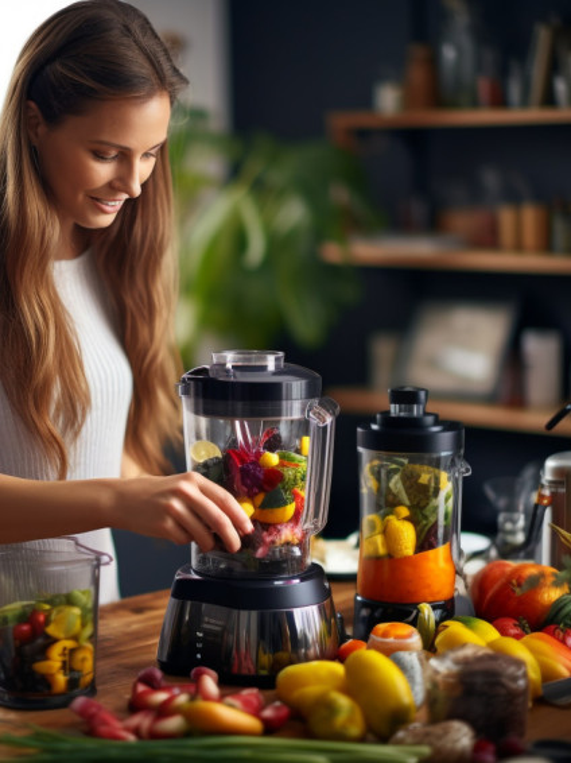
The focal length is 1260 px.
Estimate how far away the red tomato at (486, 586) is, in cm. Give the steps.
Endpoints: (511, 561), (475, 614)
Real size ≈ 8.6 cm
Apparent size = √((511 − 475)² + (614 − 561)²) = 64 px
Depth = focal length × real size / apparent size = 1260 × 8.6 / 64 = 169.3 cm
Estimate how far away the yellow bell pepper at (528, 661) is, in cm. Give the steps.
Endpoints: (494, 639), (541, 694)
Real size ≈ 7.9 cm
Apparent size = √((541 − 494)² + (694 − 639)²) = 72 px
Depth = focal length × real size / apparent size = 1260 × 7.9 / 72 = 138.2 cm
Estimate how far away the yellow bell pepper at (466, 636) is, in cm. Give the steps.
Endpoints: (434, 642), (497, 632)
Real size ≈ 7.4 cm
Apparent size = √((497 − 434)² + (642 − 632)²) = 64 px
Depth = focal length × real size / apparent size = 1260 × 7.4 / 64 = 145.7 cm
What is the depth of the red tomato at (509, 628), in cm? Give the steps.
Endpoints: (500, 617), (519, 639)
Real size ≈ 3.6 cm
Apparent size = √((519 − 500)² + (639 − 617)²) = 29 px
Depth = focal length × real size / apparent size = 1260 × 3.6 / 29 = 156.4 cm
